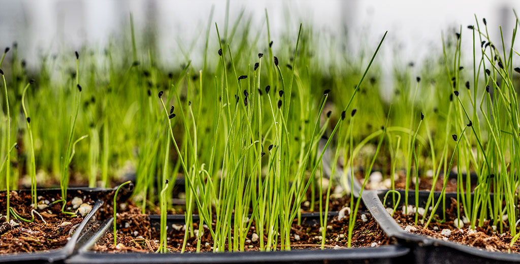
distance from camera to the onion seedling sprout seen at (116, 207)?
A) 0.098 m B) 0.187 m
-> A)
